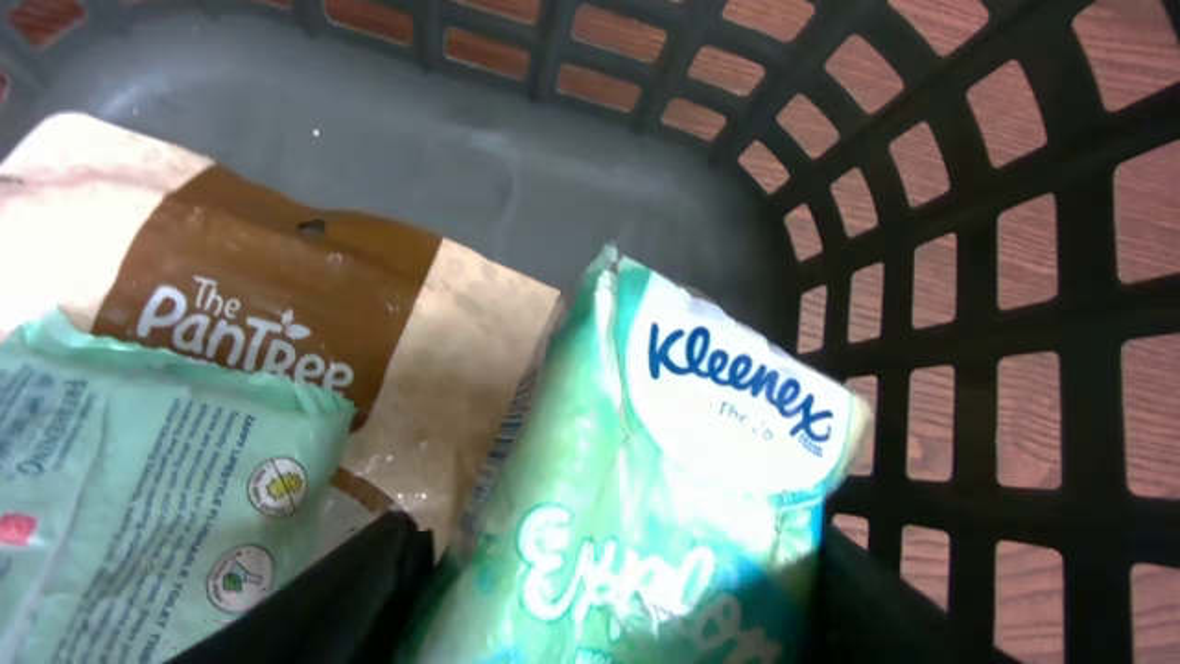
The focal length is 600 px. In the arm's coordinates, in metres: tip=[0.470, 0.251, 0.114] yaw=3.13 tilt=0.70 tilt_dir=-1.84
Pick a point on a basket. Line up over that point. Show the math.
Basket: at (920, 277)
Where the gripper would land: (585, 545)
Offset right in the picture ≈ 0.089 m
Offset up in the picture ≈ 0.059 m
Picture right, in the arm's axes = (cos(yaw), sin(yaw)) = (cos(3.13), sin(3.13)) = (-1.000, 0.012)
Picture up, in the arm's axes = (-sin(yaw), cos(yaw)) = (-0.012, -1.000)
Move = offset right · picture right + offset up · picture up = 0.089 · (-1.000, 0.012) + 0.059 · (-0.012, -1.000) = (-0.090, -0.058) m
Target = tip + move = (0.470, 0.251) + (-0.090, -0.058) = (0.380, 0.193) m
Length of the move = √((-0.090)² + (-0.058)²) = 0.107 m
Already lined up (within 0.02 m)? 0.107 ≥ 0.02, so no
